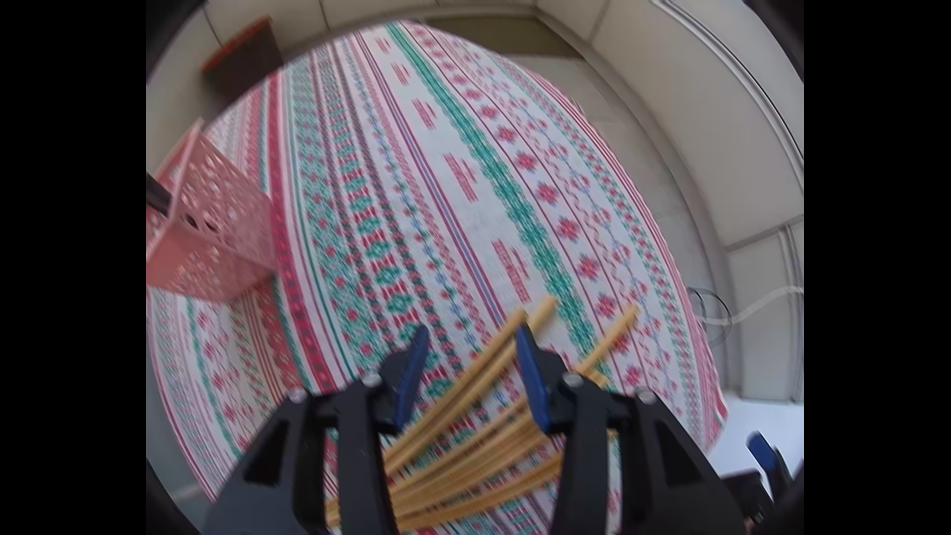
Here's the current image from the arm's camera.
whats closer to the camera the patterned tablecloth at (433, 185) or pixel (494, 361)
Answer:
Pixel (494, 361).
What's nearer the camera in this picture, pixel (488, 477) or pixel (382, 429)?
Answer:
Pixel (382, 429).
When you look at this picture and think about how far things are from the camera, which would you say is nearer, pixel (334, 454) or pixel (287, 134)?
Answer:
Pixel (334, 454).
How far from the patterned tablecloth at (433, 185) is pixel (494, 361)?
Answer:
117 mm.
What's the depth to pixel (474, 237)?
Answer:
155 mm.
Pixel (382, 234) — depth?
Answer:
151 mm.
